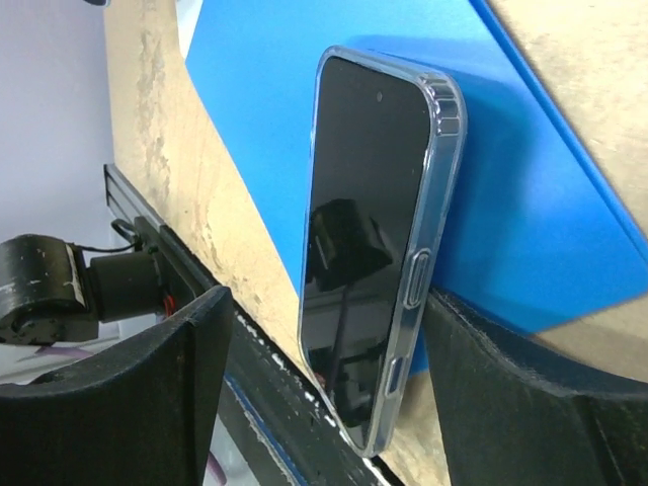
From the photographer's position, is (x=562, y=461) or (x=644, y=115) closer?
(x=562, y=461)

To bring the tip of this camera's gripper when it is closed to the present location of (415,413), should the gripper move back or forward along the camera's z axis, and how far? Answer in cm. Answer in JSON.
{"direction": "forward", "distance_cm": 2.8}

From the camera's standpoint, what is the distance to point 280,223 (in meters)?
0.23

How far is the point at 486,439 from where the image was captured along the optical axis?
0.09 meters

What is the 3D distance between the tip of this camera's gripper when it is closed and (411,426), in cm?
7.6

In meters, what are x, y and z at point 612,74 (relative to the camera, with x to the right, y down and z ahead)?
(0.070, -0.041, 0.104)

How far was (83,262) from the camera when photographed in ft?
1.28

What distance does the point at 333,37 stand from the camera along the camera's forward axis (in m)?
0.18

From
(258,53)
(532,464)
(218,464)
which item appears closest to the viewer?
(532,464)

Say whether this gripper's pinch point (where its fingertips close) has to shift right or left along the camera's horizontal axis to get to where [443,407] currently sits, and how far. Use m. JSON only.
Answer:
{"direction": "right", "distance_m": 0.033}

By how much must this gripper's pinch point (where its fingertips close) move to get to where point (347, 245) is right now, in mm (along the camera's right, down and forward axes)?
(8, -17, 11)

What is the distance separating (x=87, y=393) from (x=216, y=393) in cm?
7.1

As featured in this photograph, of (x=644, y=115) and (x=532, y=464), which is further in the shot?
(x=644, y=115)

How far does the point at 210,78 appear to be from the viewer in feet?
0.85

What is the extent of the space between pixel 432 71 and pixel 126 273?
35.6 centimetres

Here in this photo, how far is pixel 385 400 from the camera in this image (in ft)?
0.53

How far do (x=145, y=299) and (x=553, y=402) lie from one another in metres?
0.40

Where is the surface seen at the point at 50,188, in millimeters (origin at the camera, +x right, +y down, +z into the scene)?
(-376, -74, 606)

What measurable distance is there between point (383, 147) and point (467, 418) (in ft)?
0.26

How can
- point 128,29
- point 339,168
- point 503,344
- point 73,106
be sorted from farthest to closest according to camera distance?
point 73,106 → point 128,29 → point 339,168 → point 503,344

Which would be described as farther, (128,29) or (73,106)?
(73,106)

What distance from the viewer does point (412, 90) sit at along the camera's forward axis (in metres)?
0.12

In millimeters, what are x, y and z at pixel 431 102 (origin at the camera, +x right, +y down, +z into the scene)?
(28, -37, 116)

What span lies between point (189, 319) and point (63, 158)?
23.67 inches

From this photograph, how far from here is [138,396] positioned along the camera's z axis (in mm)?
76

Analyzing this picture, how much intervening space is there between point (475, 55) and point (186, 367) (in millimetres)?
117

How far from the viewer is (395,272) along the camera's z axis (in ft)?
0.46
